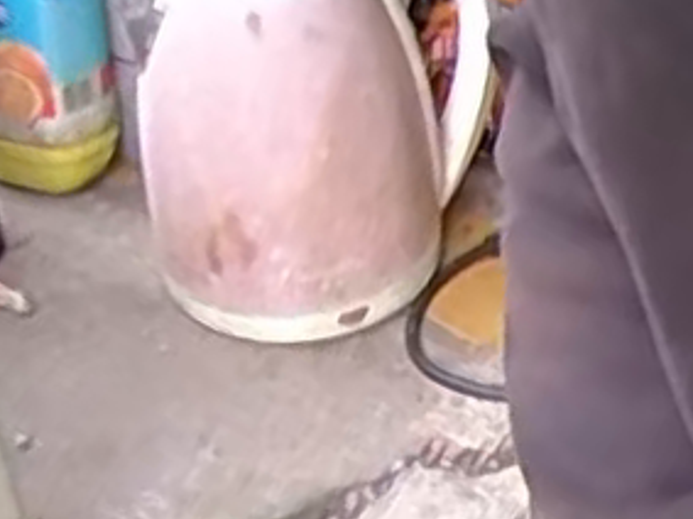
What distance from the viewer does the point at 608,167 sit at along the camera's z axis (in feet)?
0.838

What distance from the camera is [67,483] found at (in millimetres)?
720

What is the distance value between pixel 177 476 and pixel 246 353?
0.106m

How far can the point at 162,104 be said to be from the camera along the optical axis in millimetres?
755

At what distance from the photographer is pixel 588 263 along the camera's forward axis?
1.264 ft

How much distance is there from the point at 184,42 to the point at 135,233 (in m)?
0.206

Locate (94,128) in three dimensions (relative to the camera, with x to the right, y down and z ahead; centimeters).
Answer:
(-15.9, -8.3, 93.9)

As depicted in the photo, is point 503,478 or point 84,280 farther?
point 84,280

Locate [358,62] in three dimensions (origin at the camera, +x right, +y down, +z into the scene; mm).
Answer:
(6, -100, 743)

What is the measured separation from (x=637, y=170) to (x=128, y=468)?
51.3 centimetres

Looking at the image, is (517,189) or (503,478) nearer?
(517,189)

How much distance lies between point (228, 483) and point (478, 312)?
0.182m

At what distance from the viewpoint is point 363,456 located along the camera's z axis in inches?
28.70

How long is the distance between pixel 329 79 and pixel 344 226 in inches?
3.23

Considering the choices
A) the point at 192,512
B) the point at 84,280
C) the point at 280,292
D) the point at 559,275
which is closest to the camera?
the point at 559,275

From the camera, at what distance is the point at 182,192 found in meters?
0.774

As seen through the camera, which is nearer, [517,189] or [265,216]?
[517,189]

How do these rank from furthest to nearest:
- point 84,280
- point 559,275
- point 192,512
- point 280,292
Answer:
point 84,280 → point 280,292 → point 192,512 → point 559,275

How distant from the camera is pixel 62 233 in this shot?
2.991 ft

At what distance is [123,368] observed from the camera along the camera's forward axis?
799 mm

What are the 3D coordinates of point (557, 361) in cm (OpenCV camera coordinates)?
(5.8, 2.8, 39.7)

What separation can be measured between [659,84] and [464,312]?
0.592 metres

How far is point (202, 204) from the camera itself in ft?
2.514
